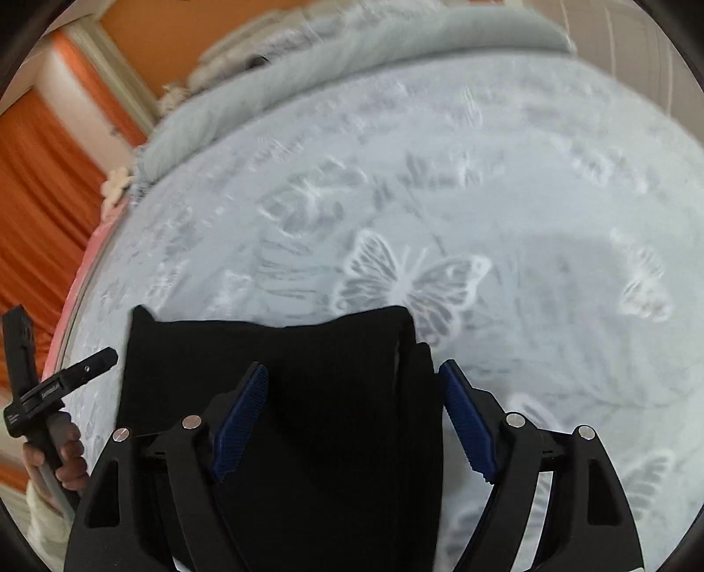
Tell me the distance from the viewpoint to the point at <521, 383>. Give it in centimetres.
12.7 centimetres
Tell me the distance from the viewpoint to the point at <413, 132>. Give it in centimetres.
29.2 centimetres
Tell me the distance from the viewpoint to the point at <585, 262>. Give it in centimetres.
14.0 centimetres
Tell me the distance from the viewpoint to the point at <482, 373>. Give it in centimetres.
14.0 centimetres
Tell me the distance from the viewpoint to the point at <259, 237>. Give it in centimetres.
28.8 centimetres
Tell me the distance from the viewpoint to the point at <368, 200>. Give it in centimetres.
25.0 centimetres
